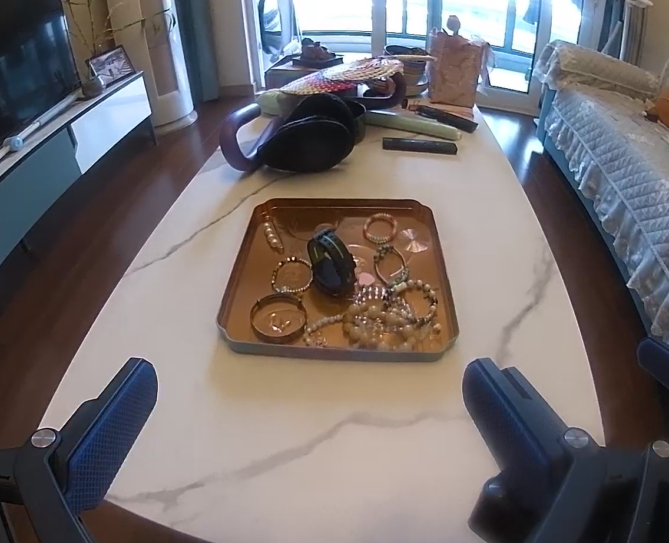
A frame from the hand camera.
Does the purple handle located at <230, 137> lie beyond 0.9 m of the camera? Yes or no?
no
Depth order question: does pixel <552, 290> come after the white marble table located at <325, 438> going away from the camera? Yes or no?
yes
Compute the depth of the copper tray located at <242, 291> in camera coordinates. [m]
0.418 m
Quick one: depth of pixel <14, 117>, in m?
0.834 m
